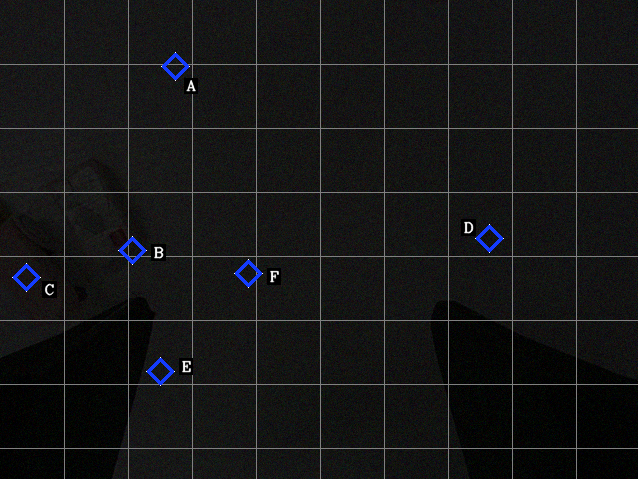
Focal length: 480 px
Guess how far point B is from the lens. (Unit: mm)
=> 266 mm
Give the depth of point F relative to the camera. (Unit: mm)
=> 275 mm
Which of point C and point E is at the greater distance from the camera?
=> point E
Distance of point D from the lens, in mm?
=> 290 mm
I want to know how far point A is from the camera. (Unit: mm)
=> 274 mm
